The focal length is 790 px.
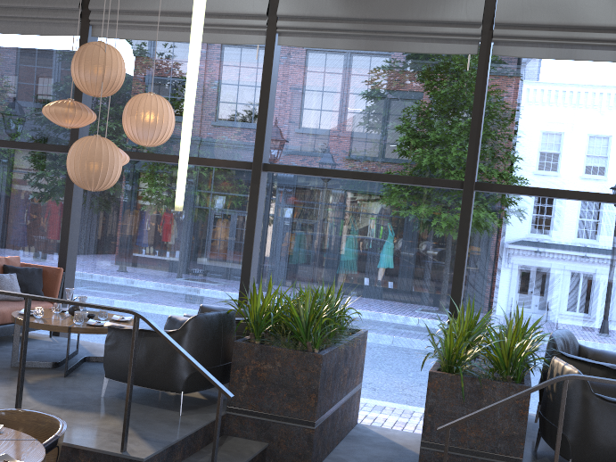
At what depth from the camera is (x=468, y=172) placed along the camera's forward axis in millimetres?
7318

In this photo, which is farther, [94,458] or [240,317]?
[240,317]

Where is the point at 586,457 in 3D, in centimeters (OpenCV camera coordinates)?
(175, 143, 496)

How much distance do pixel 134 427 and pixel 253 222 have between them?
3.03m

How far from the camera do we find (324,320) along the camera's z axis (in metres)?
5.92

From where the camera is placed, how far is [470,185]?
7.31 meters

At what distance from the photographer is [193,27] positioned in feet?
11.2

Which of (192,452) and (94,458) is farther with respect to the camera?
(192,452)

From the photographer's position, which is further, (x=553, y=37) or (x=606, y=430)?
(x=553, y=37)

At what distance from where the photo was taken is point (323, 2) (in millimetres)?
7683

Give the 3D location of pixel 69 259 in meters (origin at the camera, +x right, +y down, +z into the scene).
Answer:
(-2.56, 0.30, 8.41)

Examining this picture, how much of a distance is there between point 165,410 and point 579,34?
4.79 m

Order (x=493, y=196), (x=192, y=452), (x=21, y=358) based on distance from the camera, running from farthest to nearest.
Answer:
(x=493, y=196) > (x=192, y=452) > (x=21, y=358)

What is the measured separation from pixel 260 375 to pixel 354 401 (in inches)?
64.4

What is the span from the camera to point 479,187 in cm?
734

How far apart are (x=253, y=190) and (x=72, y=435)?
353 centimetres

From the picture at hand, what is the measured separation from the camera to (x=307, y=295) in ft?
19.5

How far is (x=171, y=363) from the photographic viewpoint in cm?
568

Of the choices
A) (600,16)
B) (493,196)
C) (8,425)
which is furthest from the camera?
(493,196)

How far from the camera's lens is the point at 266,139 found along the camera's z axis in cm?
787

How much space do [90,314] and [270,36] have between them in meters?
3.19

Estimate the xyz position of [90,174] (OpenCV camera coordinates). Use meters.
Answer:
(-1.83, -0.47, 6.64)

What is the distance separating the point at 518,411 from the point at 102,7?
5.78 meters
